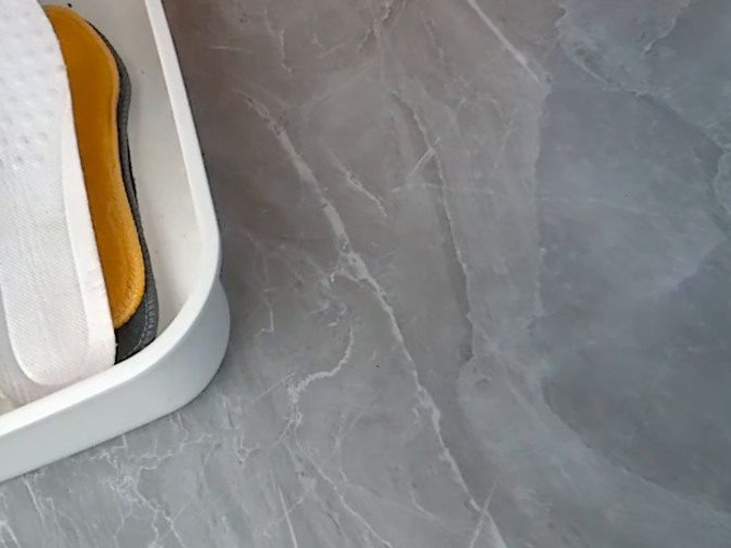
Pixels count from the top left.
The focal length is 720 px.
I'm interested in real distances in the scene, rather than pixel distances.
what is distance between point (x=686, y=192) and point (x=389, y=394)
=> 15.3 centimeters
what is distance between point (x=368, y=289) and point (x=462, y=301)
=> 4.3 centimeters
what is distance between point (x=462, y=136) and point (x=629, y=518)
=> 18.7 centimeters
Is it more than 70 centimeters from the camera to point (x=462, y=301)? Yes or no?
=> no
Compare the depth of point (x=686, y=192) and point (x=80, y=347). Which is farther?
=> point (x=686, y=192)
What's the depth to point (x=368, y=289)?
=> 35.0 centimeters
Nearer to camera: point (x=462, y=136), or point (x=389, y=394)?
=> point (x=389, y=394)
